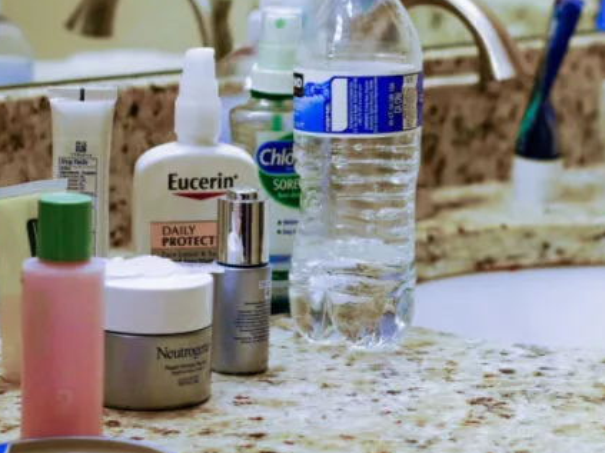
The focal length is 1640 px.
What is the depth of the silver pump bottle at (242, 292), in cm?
93.3
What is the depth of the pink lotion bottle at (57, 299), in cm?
80.4
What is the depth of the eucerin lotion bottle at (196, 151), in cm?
98.1
